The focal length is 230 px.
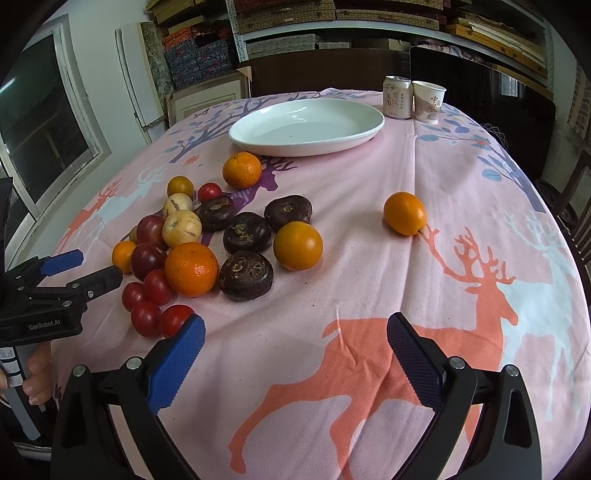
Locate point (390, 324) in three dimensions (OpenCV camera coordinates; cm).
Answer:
(4.8, 3.8, 10.6)

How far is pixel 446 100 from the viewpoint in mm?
748

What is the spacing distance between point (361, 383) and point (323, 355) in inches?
1.20

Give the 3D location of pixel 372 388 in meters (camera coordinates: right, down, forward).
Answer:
(0.045, 0.083, 0.114)

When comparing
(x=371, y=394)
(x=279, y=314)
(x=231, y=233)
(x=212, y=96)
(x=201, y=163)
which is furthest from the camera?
(x=212, y=96)

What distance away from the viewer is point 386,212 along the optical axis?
19.1 centimetres

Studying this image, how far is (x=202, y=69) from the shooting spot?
3.462 feet

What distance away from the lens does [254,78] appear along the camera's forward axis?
1011 millimetres

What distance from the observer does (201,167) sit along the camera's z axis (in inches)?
12.85

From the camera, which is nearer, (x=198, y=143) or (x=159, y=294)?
(x=159, y=294)

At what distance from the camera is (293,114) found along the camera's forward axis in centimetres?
40.5

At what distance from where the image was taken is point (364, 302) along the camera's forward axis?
15.4 cm

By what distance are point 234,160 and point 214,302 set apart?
0.163 m

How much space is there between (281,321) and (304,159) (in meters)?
0.224

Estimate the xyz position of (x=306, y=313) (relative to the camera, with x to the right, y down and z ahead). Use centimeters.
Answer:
(0.7, 4.3, 15.3)

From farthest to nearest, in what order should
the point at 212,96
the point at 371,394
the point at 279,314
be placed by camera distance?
the point at 212,96 → the point at 279,314 → the point at 371,394

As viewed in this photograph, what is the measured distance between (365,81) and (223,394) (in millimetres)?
1302

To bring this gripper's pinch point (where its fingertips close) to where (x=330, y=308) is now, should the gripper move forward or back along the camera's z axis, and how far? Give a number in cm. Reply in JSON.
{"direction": "forward", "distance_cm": 2.4}

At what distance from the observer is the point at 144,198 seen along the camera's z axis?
0.307m

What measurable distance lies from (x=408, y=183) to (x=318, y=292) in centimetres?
17.4

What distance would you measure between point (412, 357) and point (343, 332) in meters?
0.064

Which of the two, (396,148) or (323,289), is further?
(396,148)

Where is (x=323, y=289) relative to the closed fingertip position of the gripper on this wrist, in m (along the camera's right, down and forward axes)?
(0.018, -0.009, 0.034)

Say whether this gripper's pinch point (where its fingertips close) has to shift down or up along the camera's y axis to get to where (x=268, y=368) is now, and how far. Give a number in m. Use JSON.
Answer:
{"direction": "down", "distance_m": 0.037}

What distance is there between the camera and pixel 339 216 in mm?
214

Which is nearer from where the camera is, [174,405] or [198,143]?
[174,405]

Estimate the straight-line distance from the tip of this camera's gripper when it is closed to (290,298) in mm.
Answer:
35
